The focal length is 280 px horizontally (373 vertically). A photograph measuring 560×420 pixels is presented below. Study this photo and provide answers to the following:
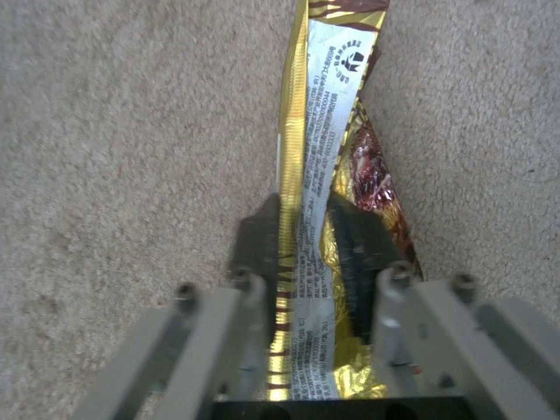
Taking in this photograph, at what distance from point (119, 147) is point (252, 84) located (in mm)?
70

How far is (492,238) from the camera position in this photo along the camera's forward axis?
15.6 centimetres

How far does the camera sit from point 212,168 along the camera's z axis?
0.472 ft

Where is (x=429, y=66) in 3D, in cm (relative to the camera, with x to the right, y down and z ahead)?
(8.3, -6.1, 15.7)

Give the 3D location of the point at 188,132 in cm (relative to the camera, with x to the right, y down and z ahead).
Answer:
(-4.6, -3.0, 14.3)

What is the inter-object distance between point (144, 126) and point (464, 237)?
175 mm

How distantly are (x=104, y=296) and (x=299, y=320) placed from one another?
0.317 feet

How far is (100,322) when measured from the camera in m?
0.138

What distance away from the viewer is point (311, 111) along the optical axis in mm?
122

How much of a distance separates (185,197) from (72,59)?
74mm

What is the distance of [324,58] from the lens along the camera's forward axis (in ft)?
0.391

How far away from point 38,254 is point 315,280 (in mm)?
132

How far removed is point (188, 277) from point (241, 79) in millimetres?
80

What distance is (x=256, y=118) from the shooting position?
0.146 metres

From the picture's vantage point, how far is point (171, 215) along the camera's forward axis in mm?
142

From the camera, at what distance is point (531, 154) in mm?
160

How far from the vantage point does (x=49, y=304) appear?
0.136 m

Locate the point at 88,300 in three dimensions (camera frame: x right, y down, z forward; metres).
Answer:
(-0.094, 0.033, 0.138)
